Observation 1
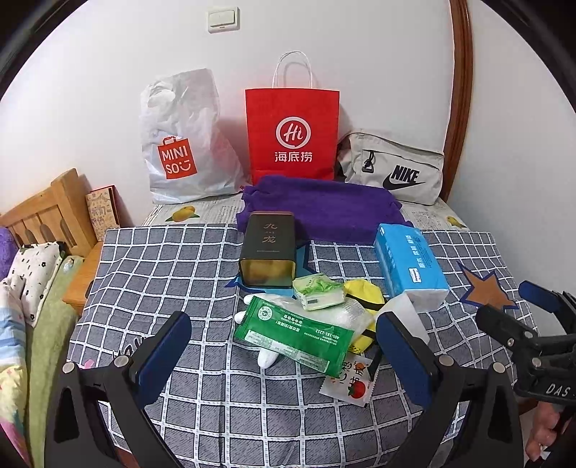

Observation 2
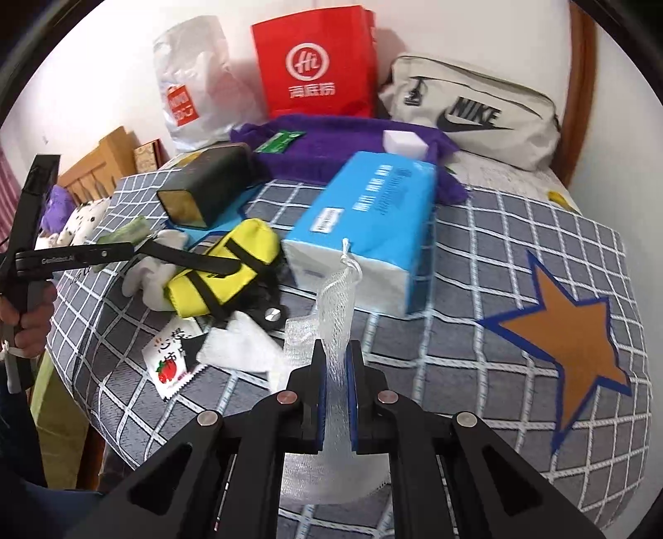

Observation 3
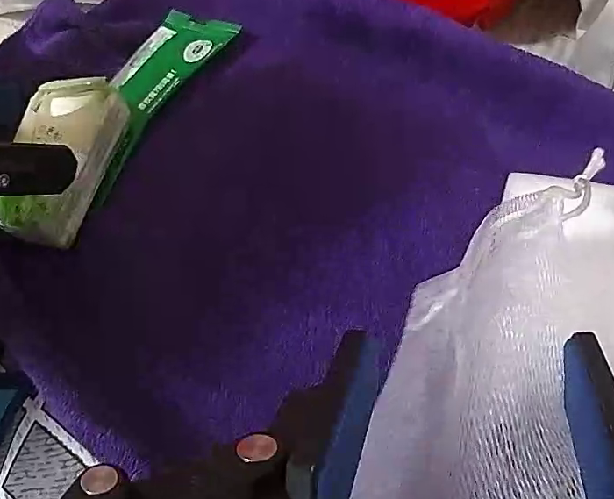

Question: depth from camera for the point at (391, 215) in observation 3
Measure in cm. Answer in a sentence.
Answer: From where the picture was taken, the point at (391, 215) in observation 3 is about 20.3 cm away.

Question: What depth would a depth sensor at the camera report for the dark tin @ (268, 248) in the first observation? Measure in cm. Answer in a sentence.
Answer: The camera sees the dark tin @ (268, 248) in the first observation at a depth of 30.9 cm.

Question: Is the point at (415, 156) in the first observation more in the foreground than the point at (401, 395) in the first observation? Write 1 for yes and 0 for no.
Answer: 0

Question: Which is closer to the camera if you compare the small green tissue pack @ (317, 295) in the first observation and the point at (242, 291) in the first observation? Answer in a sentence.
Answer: Measured from the camera, the closer of the small green tissue pack @ (317, 295) in the first observation and the point at (242, 291) in the first observation is the small green tissue pack @ (317, 295) in the first observation.

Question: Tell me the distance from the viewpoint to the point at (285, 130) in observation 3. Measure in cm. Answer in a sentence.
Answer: The distance between the camera and the point at (285, 130) in observation 3 comes out to 23.7 cm.

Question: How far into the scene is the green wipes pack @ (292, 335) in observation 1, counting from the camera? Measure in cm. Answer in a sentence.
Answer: The range from the camera to the green wipes pack @ (292, 335) in observation 1 is 23.2 cm.

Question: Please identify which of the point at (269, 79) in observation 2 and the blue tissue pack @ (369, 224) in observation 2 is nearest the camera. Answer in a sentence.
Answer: Of the point at (269, 79) in observation 2 and the blue tissue pack @ (369, 224) in observation 2, the shallower in depth is the blue tissue pack @ (369, 224) in observation 2.

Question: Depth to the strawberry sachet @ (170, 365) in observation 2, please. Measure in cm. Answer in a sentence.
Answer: In camera coordinates, the strawberry sachet @ (170, 365) in observation 2 has a depth of 16.7 cm.

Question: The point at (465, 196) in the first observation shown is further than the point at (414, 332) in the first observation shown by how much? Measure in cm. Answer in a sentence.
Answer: Measured from the camera, the point at (465, 196) in the first observation shown sits behind the point at (414, 332) in the first observation shown by 37.2 cm.

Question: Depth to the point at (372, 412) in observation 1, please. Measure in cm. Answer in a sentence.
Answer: The camera is separated from the point at (372, 412) in observation 1 by 19.0 cm.

